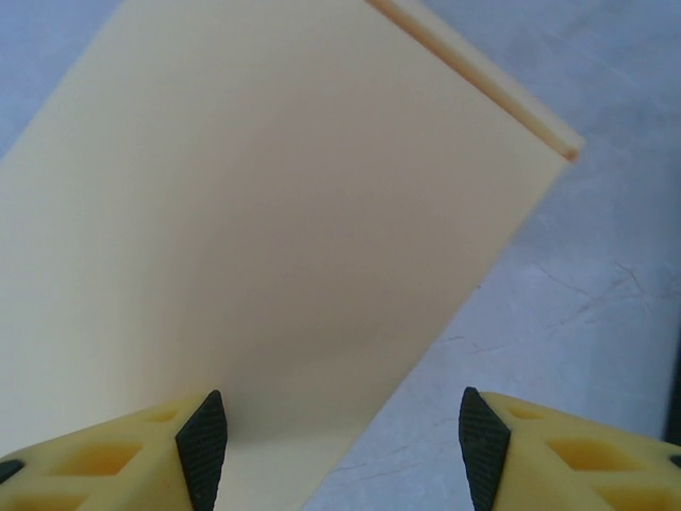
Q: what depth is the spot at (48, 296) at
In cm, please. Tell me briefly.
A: Measured from the camera, the spot at (48, 296) is 9.4 cm away.
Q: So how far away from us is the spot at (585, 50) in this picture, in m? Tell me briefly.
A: The estimated depth of the spot at (585, 50) from the camera is 0.135 m.
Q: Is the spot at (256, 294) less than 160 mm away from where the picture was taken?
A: Yes.
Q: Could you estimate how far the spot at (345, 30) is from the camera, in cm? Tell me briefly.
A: The spot at (345, 30) lies at roughly 9.2 cm from the camera.
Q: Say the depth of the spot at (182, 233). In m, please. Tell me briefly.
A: The range from the camera to the spot at (182, 233) is 0.094 m.
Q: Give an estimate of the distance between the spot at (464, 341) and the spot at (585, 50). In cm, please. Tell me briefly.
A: The distance separating the spot at (464, 341) and the spot at (585, 50) is roughly 10.3 cm.
